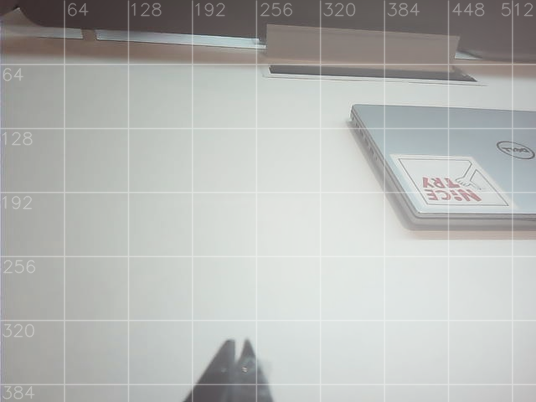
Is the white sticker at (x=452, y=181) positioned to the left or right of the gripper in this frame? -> Right
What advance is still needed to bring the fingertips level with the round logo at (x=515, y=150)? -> 337 millimeters
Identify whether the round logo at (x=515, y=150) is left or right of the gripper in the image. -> Right
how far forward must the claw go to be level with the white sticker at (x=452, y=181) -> 262 millimeters
